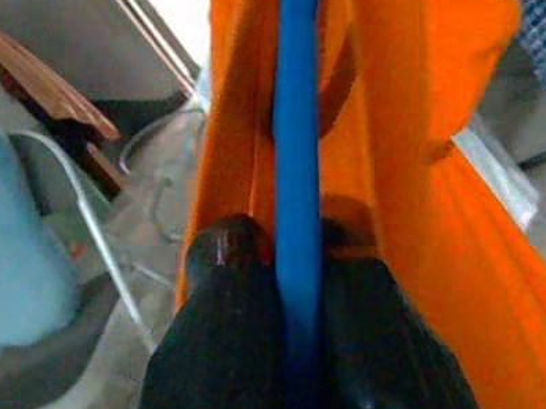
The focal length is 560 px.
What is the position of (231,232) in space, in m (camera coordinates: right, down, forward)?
(-0.007, 0.004, 0.088)

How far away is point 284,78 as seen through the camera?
0.298ft

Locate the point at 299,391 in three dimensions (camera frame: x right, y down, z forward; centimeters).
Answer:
(0.3, 2.3, 7.0)

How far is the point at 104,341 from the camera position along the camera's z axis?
90.3cm

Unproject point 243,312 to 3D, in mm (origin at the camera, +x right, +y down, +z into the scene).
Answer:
(-4, 13, 68)

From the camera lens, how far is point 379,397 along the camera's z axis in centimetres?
6.1

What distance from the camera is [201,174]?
100 mm

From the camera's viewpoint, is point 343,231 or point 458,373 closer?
point 458,373

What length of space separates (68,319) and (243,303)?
1.017 metres

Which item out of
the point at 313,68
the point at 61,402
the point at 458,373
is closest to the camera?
the point at 458,373

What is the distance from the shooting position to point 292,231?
0.255ft

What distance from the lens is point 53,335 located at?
1.015 m

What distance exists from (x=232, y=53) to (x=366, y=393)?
61 mm

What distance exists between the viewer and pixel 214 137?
3.87 inches

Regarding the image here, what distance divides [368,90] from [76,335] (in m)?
0.962

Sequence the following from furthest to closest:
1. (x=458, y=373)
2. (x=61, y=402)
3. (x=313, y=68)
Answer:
(x=61, y=402) → (x=313, y=68) → (x=458, y=373)

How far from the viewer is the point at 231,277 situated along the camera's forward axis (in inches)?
2.91

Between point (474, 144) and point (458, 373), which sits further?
point (474, 144)

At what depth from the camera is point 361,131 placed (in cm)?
10.5

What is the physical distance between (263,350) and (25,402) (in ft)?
3.148

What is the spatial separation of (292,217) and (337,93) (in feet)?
0.116
